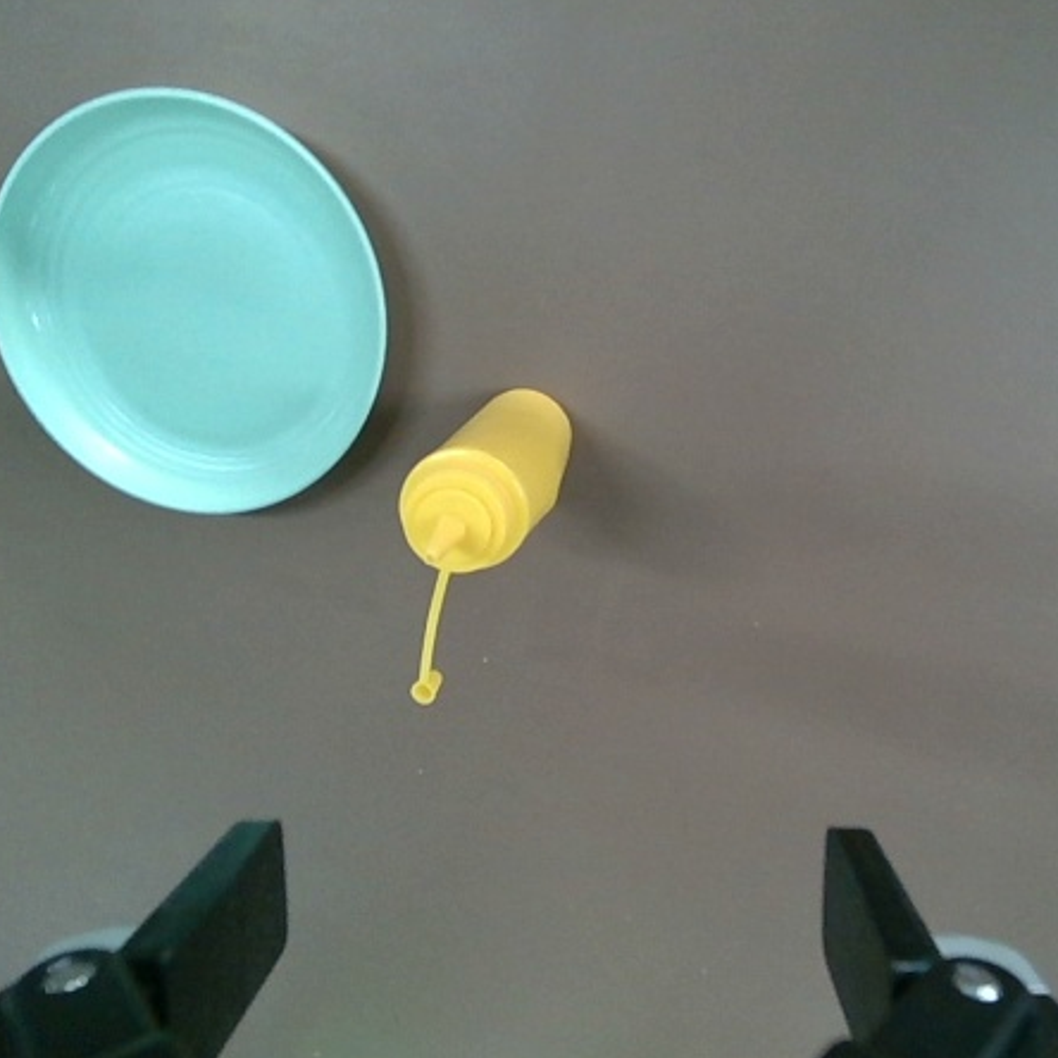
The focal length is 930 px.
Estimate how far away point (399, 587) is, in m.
0.499
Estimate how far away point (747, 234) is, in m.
0.433
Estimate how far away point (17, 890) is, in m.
0.581
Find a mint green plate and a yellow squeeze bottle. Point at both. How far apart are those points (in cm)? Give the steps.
Mint green plate: pixel (184, 294), depth ≈ 45.7 cm
Yellow squeeze bottle: pixel (470, 501), depth ≈ 31.7 cm
Gap in the image plane ≈ 19.7 cm
Depth gap = 45.7 - 31.7 = 14.0 cm
Total distance = sqrt(gap in the image plane^2 + depth gap^2) = sqrt(19.7^2 + 14.0^2) = 24.2 cm
